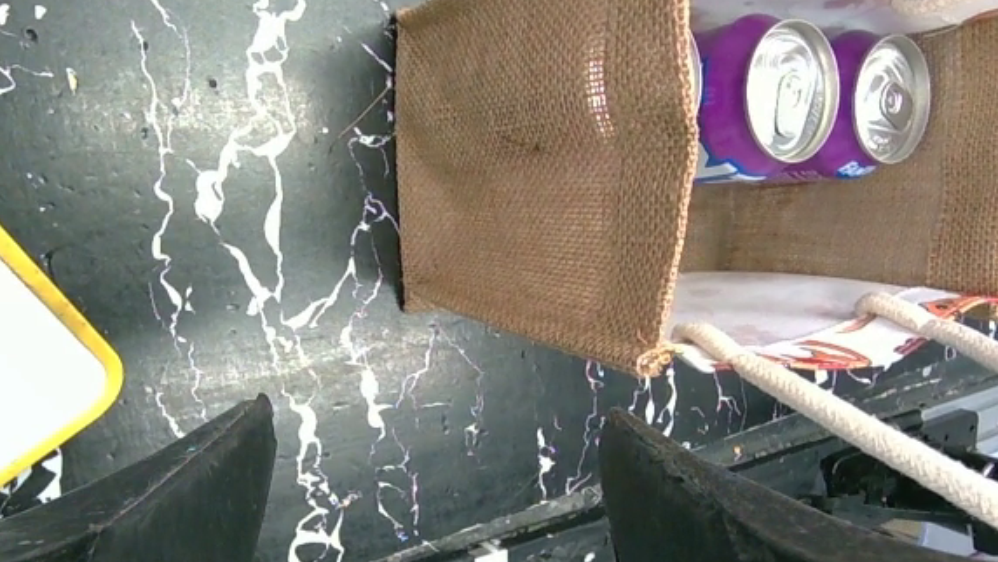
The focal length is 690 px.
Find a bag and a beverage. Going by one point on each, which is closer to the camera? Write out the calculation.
Bag: pixel (560, 226), depth ≈ 22.8 cm
Beverage: pixel (770, 68), depth ≈ 25.8 cm
Comparison: 22.8 < 25.8
Closer to the camera: bag
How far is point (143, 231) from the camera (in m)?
0.270
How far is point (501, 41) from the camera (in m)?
0.240
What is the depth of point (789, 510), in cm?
8.9
